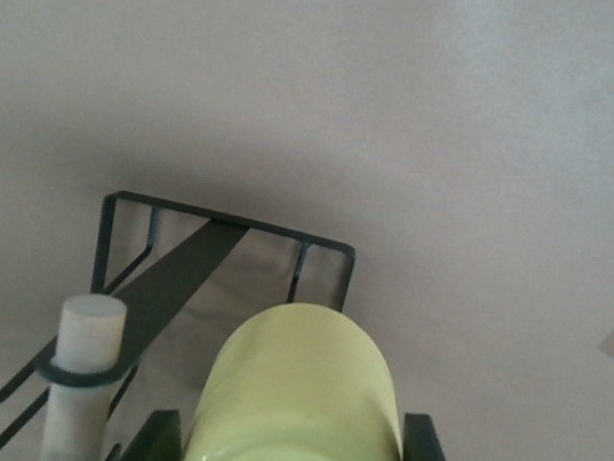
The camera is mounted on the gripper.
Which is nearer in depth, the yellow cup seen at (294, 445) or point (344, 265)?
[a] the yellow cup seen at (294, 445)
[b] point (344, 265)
[a]
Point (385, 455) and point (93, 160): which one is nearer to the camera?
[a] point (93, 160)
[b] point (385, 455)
[b]
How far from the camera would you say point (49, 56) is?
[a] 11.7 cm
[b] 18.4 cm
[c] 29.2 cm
[c]
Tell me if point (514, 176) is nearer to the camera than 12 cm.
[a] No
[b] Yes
[a]
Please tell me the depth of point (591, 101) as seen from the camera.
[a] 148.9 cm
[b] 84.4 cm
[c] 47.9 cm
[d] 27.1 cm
[d]
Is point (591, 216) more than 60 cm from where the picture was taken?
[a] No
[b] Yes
[a]
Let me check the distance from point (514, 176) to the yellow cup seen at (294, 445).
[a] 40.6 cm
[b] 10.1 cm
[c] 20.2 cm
[c]
